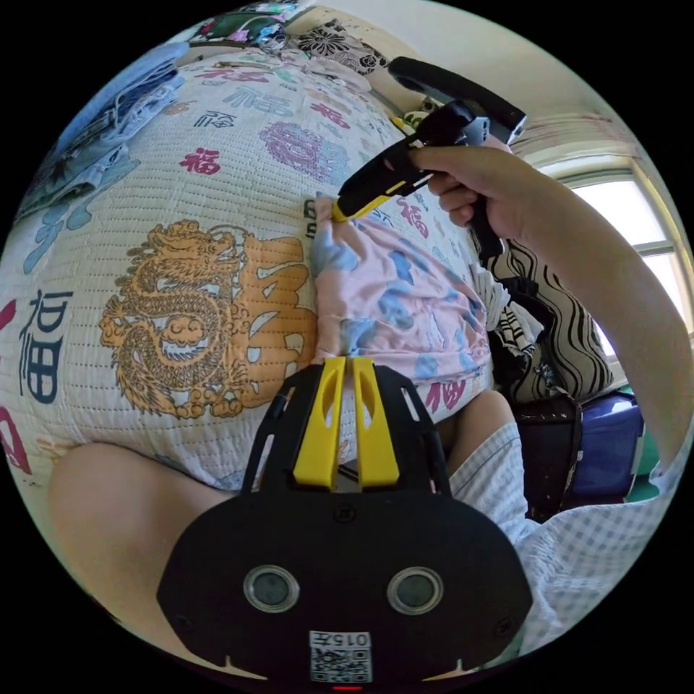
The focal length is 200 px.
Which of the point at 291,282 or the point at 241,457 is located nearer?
the point at 241,457

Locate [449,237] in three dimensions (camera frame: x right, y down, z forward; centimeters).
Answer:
(34.6, -40.7, 60.1)

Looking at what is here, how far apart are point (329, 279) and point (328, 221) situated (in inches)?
3.52

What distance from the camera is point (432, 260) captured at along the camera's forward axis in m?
0.37

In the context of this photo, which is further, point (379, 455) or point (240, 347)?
point (240, 347)

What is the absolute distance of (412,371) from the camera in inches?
10.56

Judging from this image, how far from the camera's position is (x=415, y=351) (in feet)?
0.90

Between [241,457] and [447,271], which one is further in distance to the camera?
[447,271]

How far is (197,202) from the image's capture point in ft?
0.44

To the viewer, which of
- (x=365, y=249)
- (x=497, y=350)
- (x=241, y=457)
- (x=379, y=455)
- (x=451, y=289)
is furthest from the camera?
(x=497, y=350)

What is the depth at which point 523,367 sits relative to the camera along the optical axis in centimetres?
75.6

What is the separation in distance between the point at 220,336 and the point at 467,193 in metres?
0.27

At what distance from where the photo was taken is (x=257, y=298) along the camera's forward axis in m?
0.17

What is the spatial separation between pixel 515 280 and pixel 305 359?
1.08 metres

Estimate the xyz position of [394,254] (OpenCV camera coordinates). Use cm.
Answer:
(6.7, -15.4, 29.3)

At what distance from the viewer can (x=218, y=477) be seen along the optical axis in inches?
5.12

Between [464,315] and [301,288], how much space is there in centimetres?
38.1

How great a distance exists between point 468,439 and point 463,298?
1.167 ft

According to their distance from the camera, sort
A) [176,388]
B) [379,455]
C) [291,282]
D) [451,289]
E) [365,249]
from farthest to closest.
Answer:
1. [451,289]
2. [365,249]
3. [291,282]
4. [176,388]
5. [379,455]

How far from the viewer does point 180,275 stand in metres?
0.13

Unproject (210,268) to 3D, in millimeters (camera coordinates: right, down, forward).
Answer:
(-125, -74, 145)

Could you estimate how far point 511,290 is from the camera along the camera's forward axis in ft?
2.29

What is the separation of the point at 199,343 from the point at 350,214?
8.18 inches
